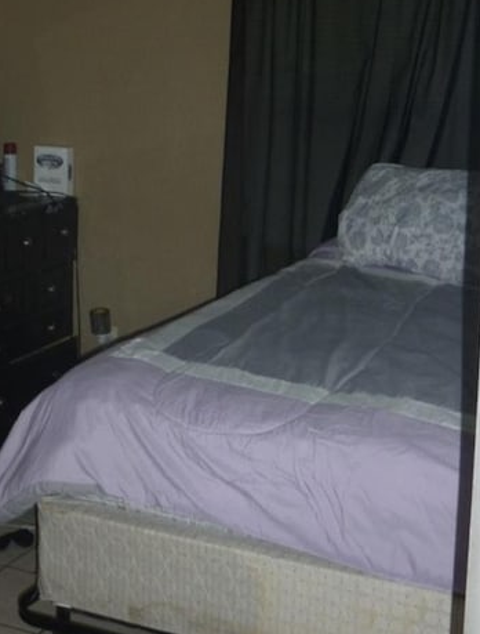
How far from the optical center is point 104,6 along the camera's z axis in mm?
4304

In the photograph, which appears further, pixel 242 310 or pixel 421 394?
pixel 242 310

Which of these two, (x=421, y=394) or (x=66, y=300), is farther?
(x=66, y=300)

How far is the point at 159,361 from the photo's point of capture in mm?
2531

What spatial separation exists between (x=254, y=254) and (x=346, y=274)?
30.3 inches

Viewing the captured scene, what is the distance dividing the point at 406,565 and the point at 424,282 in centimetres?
140

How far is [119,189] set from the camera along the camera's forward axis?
14.6 ft

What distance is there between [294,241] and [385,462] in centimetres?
207

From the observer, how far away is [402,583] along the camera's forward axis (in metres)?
2.13

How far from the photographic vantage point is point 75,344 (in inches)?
174

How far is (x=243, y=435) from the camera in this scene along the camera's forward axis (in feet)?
7.29

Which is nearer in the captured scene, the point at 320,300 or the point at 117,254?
the point at 320,300

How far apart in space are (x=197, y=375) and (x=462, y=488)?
70cm

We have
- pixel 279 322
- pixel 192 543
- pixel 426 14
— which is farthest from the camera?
pixel 426 14

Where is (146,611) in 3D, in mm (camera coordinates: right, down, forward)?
(-207, 648, 2379)

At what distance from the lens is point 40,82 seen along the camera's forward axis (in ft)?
14.7

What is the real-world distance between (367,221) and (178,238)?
110 cm

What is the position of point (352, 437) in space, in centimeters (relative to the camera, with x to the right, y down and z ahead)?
(22, 24, 216)

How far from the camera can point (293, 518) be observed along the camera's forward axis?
2.19m

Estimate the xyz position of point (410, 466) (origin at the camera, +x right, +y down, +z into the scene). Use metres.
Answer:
(0.33, 0.29, 2.10)

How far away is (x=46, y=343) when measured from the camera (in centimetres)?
421

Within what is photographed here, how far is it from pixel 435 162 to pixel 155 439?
1.97m

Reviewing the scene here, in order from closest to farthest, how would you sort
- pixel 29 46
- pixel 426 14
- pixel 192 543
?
pixel 192 543 → pixel 426 14 → pixel 29 46
